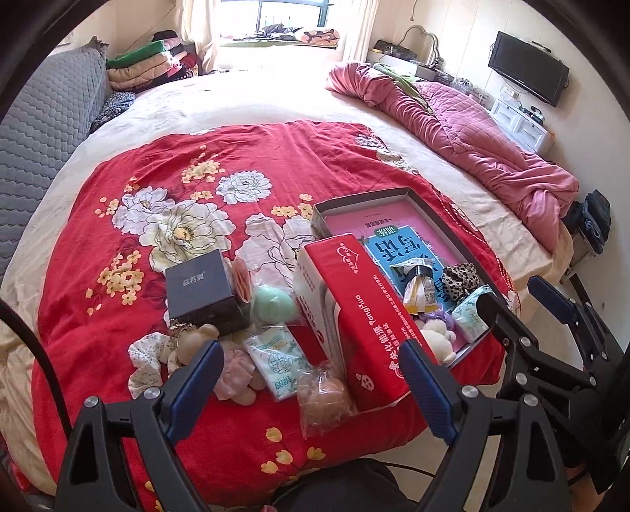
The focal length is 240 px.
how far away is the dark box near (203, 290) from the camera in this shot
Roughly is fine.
Approx. 23 cm.
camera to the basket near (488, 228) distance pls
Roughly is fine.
Not found.
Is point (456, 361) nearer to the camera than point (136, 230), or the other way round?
Point (456, 361).
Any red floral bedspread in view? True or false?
True.
